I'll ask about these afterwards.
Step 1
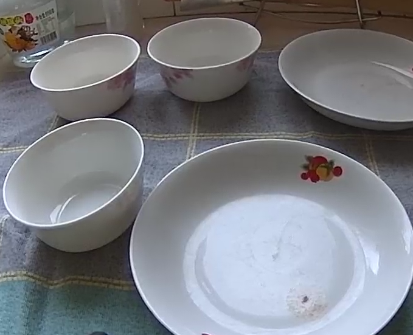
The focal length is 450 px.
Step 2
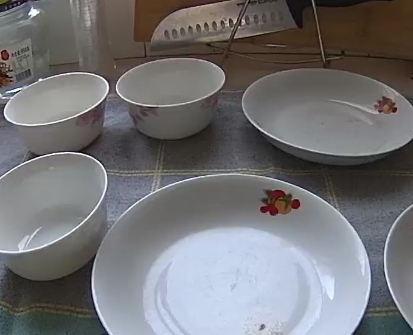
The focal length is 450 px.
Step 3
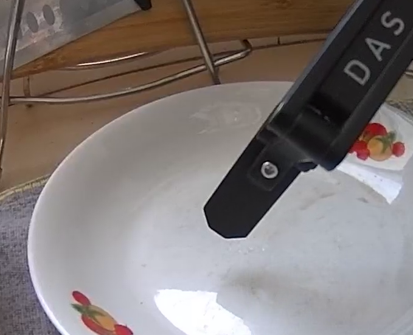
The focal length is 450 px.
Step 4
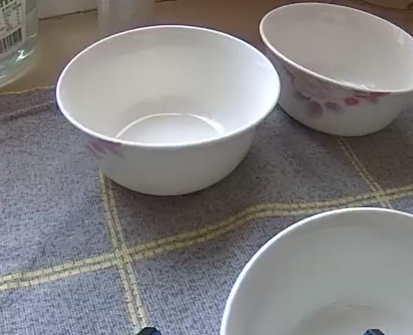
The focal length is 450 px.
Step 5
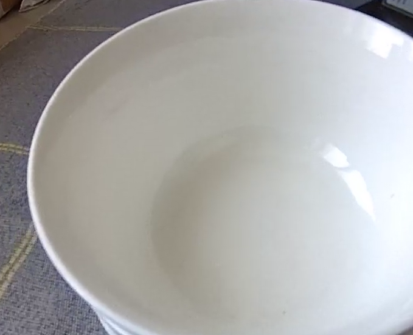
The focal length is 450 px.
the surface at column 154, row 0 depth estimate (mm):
398
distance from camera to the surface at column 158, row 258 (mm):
123
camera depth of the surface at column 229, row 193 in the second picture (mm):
361
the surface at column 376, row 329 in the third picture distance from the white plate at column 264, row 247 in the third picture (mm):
60
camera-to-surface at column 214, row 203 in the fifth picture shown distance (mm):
136
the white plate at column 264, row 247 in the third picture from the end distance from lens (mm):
183
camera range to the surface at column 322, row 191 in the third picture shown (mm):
206
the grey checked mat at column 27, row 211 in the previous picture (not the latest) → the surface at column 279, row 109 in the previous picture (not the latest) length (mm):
169
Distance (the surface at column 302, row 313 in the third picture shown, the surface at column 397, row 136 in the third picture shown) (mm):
104
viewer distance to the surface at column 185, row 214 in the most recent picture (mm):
134
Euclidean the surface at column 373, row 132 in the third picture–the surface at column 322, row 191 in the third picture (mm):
42
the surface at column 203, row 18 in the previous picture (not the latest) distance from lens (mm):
402
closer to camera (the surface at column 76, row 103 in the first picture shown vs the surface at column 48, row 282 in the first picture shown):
surface at column 48, row 282 in the first picture shown
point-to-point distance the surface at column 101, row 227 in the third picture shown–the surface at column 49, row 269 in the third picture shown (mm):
40
